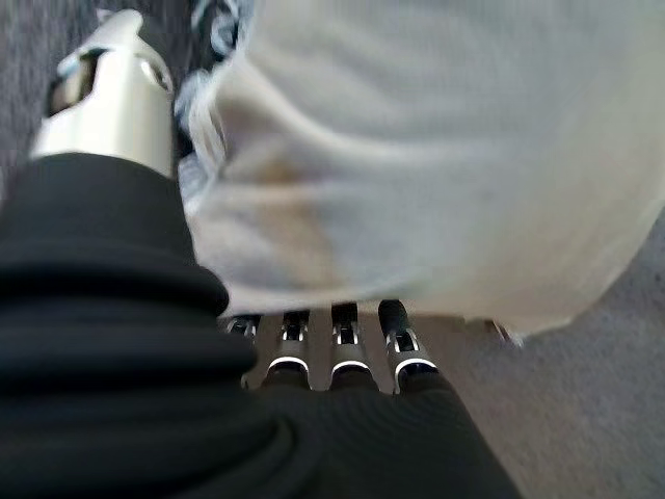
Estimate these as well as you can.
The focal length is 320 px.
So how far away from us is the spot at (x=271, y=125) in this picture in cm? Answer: 11.0 centimetres
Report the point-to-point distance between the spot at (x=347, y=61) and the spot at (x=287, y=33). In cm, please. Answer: 2.0 centimetres
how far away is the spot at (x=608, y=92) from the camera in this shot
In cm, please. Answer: 11.1 centimetres
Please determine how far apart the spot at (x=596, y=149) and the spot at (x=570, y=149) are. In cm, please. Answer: 1.0 centimetres
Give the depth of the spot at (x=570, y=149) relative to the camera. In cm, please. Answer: 12.0 centimetres
